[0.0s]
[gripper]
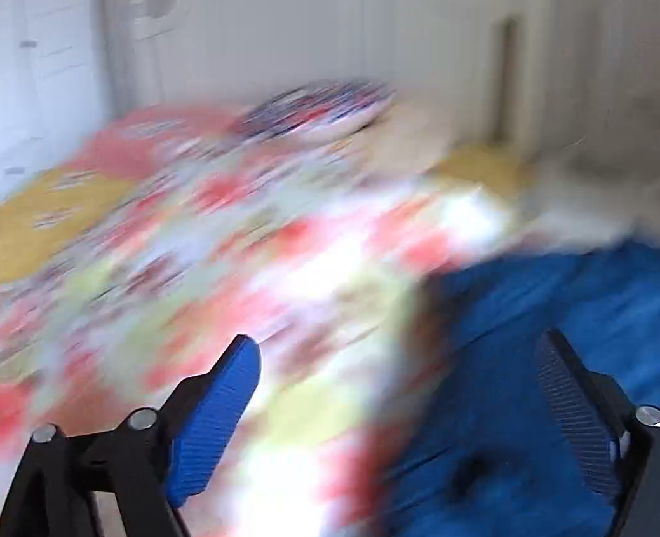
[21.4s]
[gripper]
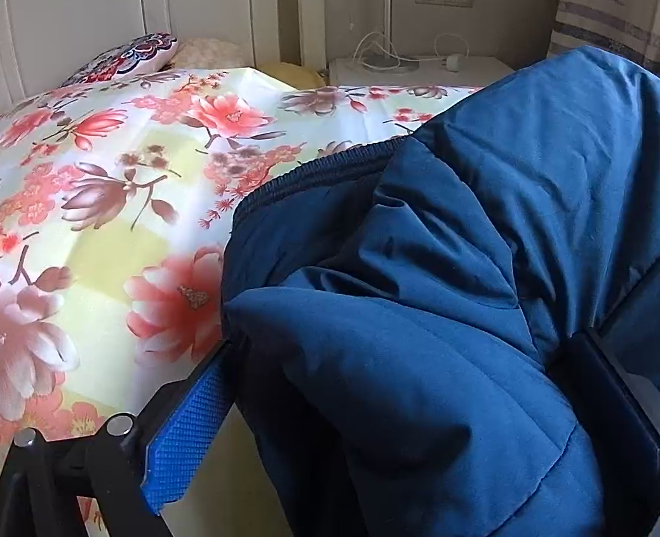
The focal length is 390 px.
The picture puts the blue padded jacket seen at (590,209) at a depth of 10.0 centimeters.
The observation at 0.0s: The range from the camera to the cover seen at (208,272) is 29.0 centimeters.
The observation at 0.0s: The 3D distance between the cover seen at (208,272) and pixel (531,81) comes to 90.6 centimeters.
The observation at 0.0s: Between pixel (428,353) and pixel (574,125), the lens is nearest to pixel (428,353).
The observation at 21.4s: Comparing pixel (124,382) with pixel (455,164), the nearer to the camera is pixel (455,164).
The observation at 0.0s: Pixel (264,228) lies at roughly 32.8 centimeters from the camera.
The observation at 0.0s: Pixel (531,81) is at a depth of 80.0 centimeters.
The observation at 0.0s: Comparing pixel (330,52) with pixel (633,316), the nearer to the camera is pixel (633,316).
